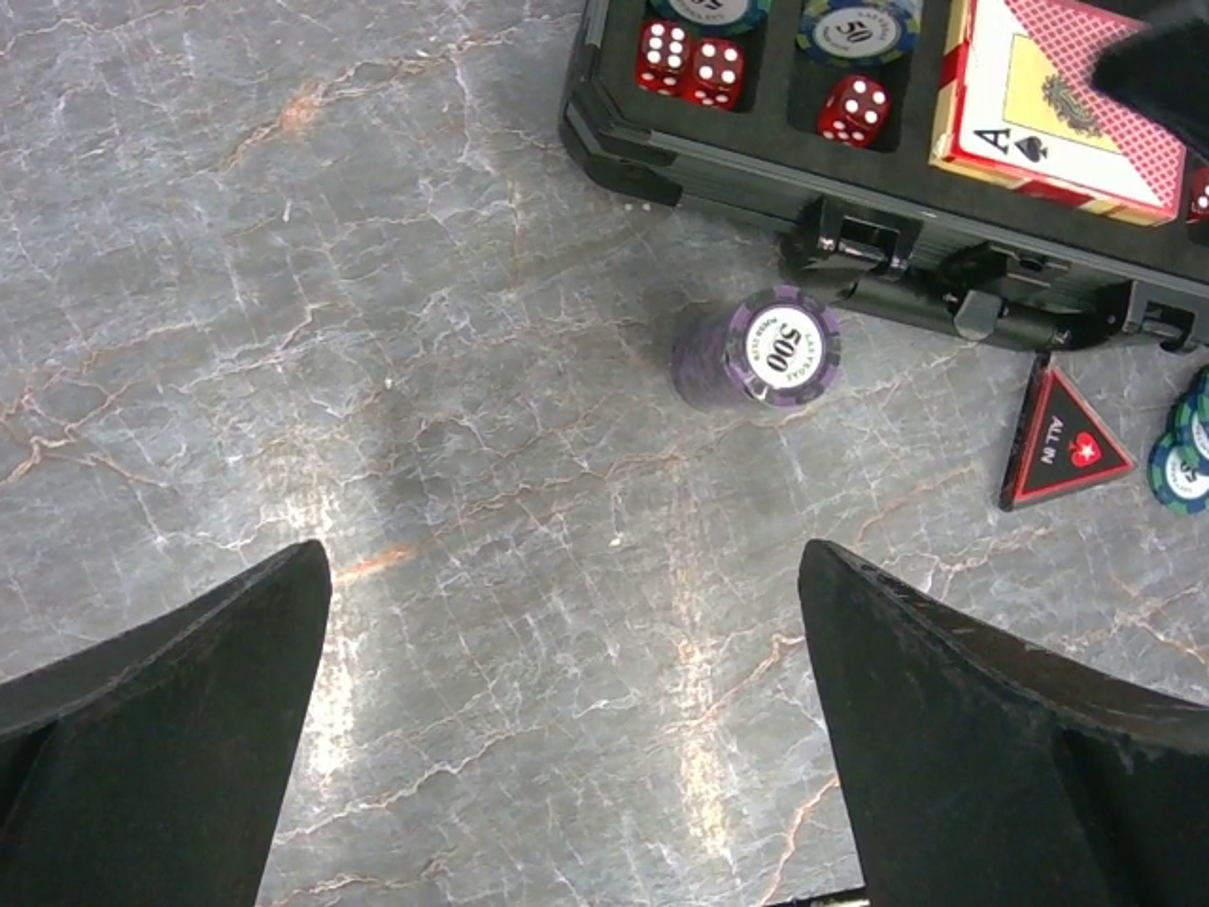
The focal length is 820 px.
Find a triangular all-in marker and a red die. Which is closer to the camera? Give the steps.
Triangular all-in marker: pixel (1070, 458), depth ≈ 34.9 cm
Red die: pixel (852, 118), depth ≈ 27.2 cm
Depths: 27.2 < 34.9
Closer to the camera: red die
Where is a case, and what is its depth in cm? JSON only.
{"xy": [941, 254], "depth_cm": 29.4}
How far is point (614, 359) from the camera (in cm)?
32.2
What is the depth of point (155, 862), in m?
0.086
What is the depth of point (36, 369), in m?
0.287
